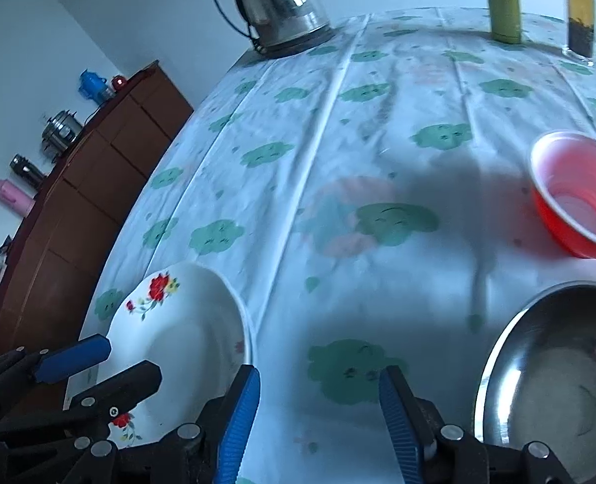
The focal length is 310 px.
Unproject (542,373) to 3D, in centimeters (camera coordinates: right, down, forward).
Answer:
(14.0, 6.9, 12.1)

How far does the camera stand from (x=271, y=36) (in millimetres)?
547

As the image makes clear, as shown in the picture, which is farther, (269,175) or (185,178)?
(185,178)

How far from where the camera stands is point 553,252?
16.9 centimetres

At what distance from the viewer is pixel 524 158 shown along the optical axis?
222 millimetres

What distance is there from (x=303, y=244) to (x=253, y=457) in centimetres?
17.4

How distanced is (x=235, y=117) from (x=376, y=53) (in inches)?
10.05

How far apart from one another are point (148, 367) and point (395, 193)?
225mm

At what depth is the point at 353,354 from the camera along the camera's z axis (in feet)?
0.63

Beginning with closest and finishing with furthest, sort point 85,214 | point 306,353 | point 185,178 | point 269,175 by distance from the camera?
point 306,353 < point 269,175 < point 185,178 < point 85,214

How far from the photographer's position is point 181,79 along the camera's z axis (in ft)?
6.99

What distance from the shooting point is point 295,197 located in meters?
0.30

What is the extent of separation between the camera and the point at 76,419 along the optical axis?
0.274ft

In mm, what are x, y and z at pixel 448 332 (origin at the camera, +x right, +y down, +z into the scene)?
(97, 56, 174)

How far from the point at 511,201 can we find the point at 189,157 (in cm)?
42.8

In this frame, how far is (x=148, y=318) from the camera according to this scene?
0.26m

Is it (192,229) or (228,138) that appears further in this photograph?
(228,138)

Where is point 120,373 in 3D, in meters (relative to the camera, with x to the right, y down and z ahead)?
(-0.088, 0.060, 0.121)

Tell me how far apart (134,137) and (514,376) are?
7.655 ft

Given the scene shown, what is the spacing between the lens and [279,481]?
15.9 cm

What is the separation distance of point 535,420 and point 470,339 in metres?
0.07

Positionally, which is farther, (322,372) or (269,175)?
(269,175)

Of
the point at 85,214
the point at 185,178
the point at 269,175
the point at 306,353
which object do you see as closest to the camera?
the point at 306,353
